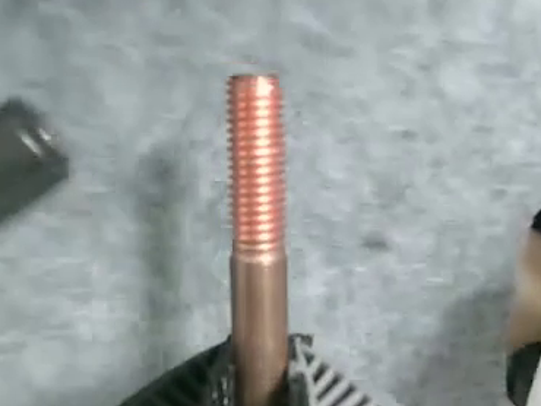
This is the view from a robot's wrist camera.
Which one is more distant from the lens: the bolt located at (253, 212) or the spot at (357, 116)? the spot at (357, 116)
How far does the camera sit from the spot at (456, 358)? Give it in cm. ~17.7 cm
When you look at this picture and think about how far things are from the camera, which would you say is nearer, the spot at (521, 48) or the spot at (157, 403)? the spot at (157, 403)
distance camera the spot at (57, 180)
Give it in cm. ~12.9 cm
